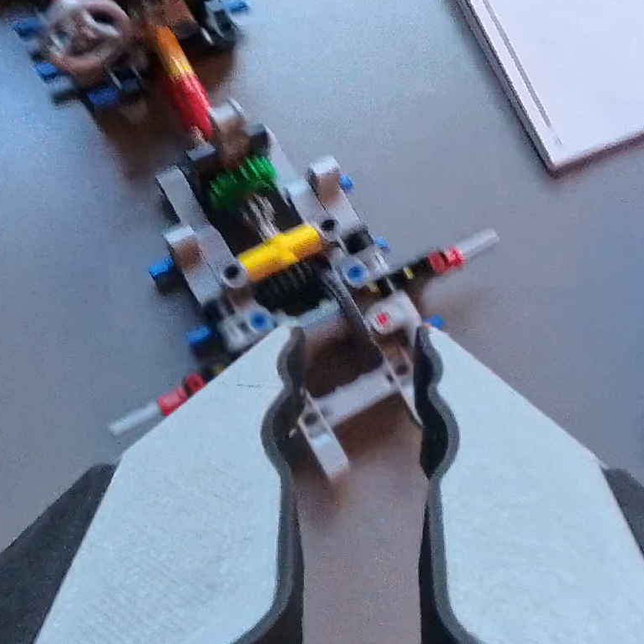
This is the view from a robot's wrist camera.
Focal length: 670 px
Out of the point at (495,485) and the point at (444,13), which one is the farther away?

The point at (444,13).

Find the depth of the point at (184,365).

215 mm.

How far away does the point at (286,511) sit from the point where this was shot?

86 mm.

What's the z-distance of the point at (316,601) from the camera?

198 mm.

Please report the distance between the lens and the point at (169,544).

80 mm.

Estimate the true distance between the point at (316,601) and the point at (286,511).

128 mm.

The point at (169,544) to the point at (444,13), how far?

241 mm.

